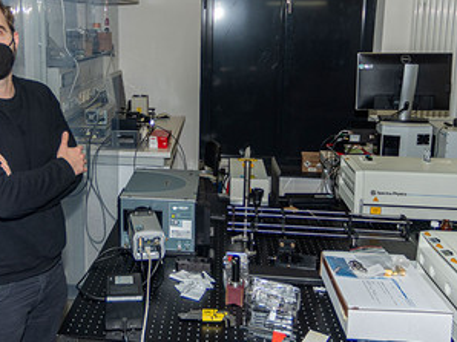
What's the range from the camera to the computer monitor at (391, 80)? Use cm. A rough figure will do. Don't use digits. Three hundred forty-one centimetres.
What's the range from the camera to the point at (436, 14)? Use cm. A rough figure will do. Don't use digits. Four hundred eighty-five centimetres.
What's the range from the camera to the point at (26, 128)? Use cm. A rough figure will do. Don't use digits. Two hundred five centimetres.
What's the range from the camera to the point at (2, 261)? Use cm. A rough figure will do. Don't use digits. One hundred ninety-one centimetres.
What's the range from the camera to the point at (371, 72)? Use cm. A rough figure will do. Don't use digits. Three hundred forty-one centimetres.
Not the pixel distance, the real one: how far is the point at (2, 261) from the computer monitor at (391, 80)? Use cm. A rough figure will do. Don't use digits. Two hundred forty-five centimetres.
Not the pixel distance, the real one: how far is the point at (371, 72) from the point at (436, 14)? Use cm. A rough figure will do. Don't use digits. One hundred eighty-seven centimetres.
